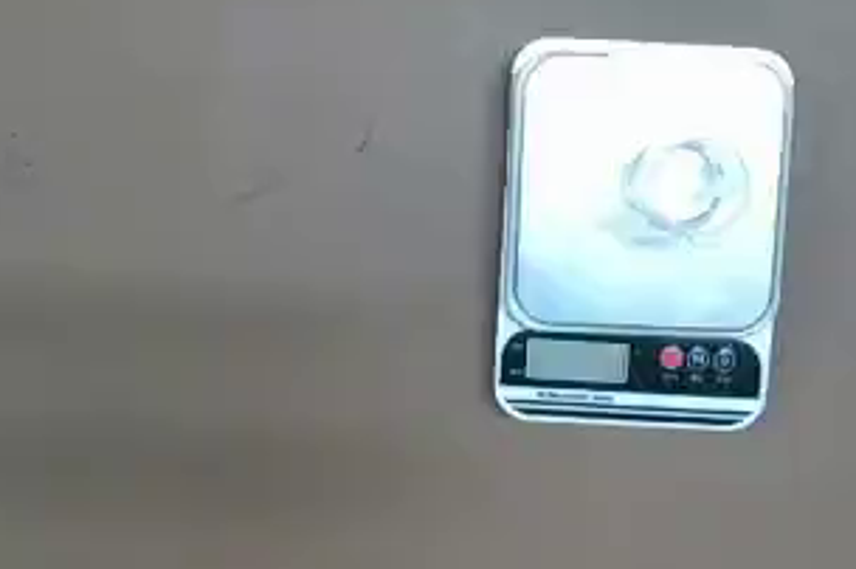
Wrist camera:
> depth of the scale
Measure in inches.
approximately 22.2 in
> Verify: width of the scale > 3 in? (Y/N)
Y
